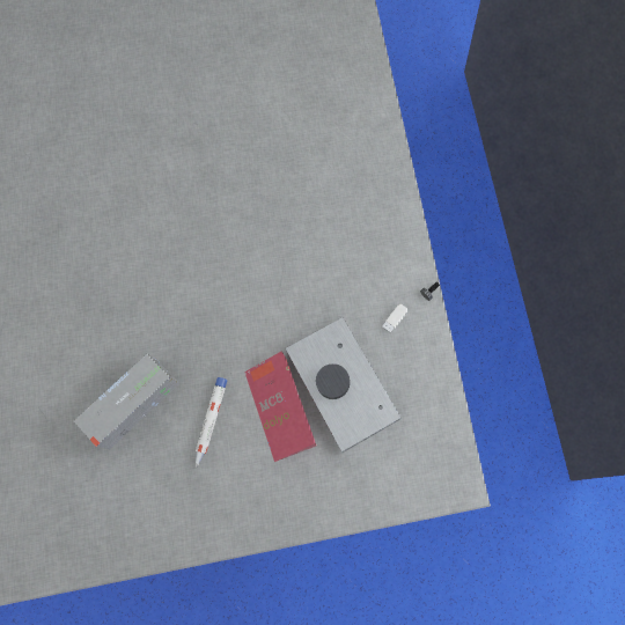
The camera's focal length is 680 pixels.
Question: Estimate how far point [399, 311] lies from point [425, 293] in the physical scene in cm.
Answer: 4 cm.

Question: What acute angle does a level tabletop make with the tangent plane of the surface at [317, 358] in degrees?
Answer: 0°.

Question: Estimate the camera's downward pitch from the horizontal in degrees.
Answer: 74°.

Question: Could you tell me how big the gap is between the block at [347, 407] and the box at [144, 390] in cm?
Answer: 15 cm.

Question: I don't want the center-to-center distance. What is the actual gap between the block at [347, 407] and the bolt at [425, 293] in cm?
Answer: 11 cm.

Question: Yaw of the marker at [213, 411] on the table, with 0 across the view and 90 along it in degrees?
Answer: 76°.

